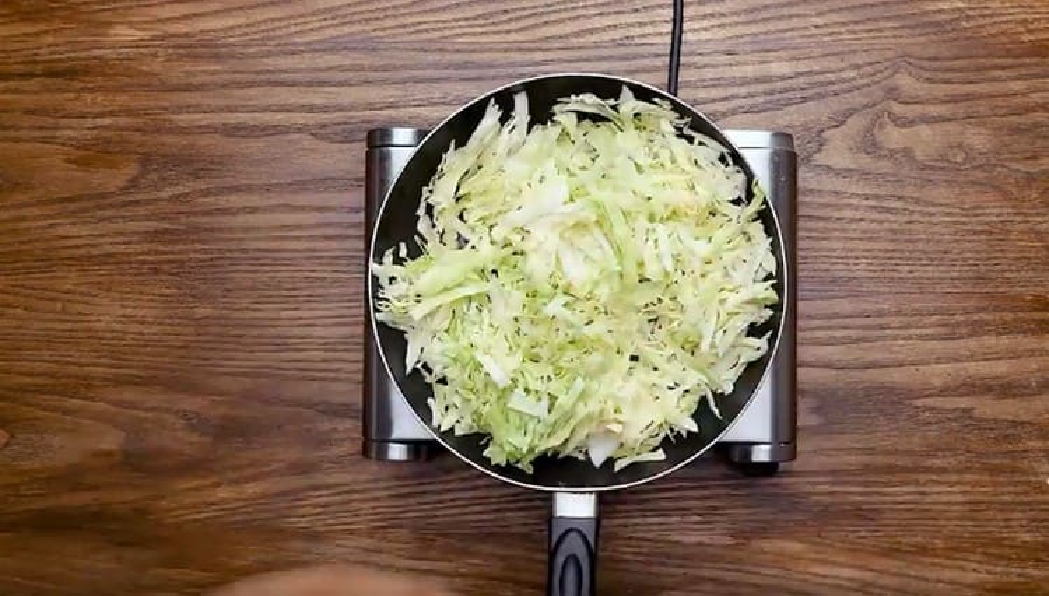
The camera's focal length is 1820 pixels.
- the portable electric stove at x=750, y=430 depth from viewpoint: 1.25 m
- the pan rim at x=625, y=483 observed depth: 1.21 m
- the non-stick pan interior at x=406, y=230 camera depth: 1.23 m
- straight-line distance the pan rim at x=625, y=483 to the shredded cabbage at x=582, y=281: 0.14 m
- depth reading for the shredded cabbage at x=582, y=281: 1.19 m
